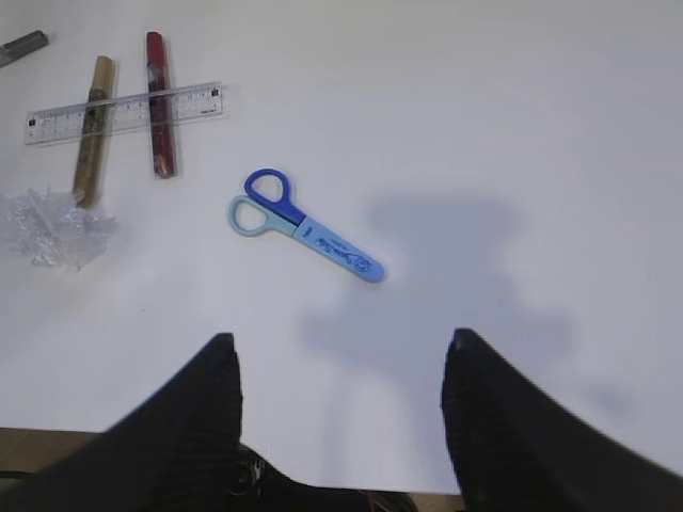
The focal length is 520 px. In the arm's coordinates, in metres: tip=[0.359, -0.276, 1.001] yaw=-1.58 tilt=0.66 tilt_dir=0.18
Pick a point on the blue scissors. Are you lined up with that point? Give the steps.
Blue scissors: pixel (285, 218)
Where the gripper would land if it went straight down: (384, 350)
Gap right in the picture ≈ -0.068 m
Gap up in the picture ≈ 0.092 m
Picture right, in the arm's axes = (cos(yaw), sin(yaw)) = (cos(-1.58), sin(-1.58)) = (-0.009, -1.000)
Picture up, in the arm's axes = (-sin(yaw), cos(yaw)) = (1.000, -0.009)
Move = gap right · picture right + gap up · picture up = -0.068 · (-0.009, -1.000) + 0.092 · (1.000, -0.009) = (0.093, 0.067) m
Goal = tip + move = (0.359, -0.276) + (0.093, 0.067) = (0.452, -0.209) m
Distance to move = √(0.093² + 0.067²) = 0.115 m
Lined up (within 0.02 m)? 0.115 ≥ 0.02, so no
